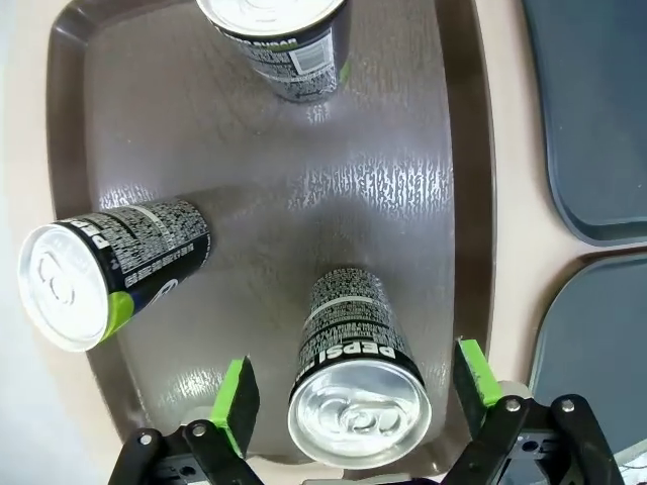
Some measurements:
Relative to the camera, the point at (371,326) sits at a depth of 13.7 centimeters.
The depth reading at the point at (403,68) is 20.3 centimeters.
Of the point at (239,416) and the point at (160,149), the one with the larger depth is the point at (160,149).
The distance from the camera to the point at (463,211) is 21.9 centimeters.
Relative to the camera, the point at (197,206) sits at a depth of 22.6 centimeters.
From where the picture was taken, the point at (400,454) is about 12.3 centimeters away.
